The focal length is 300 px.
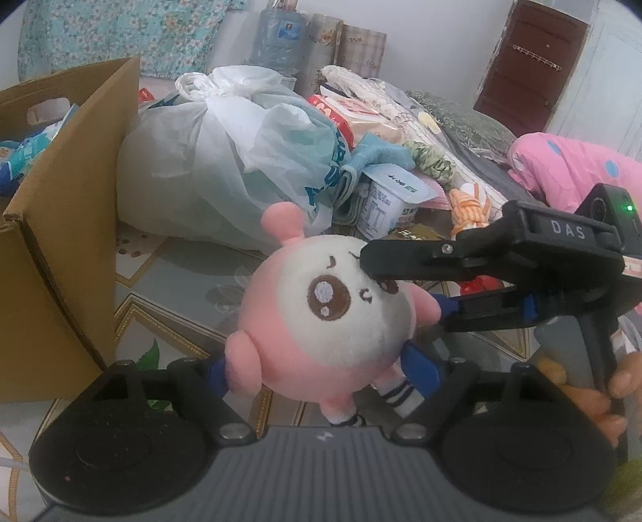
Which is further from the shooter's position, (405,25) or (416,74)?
(416,74)

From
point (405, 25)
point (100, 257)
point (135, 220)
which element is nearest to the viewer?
point (100, 257)

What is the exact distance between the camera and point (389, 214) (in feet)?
0.824

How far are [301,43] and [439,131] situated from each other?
1393 mm

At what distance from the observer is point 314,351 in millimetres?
124

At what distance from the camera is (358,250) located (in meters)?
0.143

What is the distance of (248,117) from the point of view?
0.182 m

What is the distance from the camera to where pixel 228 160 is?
182mm

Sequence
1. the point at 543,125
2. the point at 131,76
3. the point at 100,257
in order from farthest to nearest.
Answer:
the point at 543,125 > the point at 131,76 > the point at 100,257

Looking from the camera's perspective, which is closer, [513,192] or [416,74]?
[513,192]

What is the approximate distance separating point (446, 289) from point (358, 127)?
0.884ft

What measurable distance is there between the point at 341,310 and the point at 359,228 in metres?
0.166

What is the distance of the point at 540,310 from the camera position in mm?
142

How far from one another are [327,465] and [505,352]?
248mm

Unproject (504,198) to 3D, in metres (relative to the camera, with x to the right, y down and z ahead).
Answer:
(0.245, -0.105, 0.345)

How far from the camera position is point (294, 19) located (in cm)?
115.4

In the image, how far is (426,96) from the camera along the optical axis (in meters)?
0.637

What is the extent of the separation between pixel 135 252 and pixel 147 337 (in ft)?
0.256

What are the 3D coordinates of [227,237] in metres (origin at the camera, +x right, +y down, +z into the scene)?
(-0.069, -0.028, 0.209)

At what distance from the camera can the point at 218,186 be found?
0.599ft

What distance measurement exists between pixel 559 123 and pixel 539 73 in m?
0.498

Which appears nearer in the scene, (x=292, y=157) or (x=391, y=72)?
(x=292, y=157)

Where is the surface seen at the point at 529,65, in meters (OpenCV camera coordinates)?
(1.812, -1.855, 1.678)
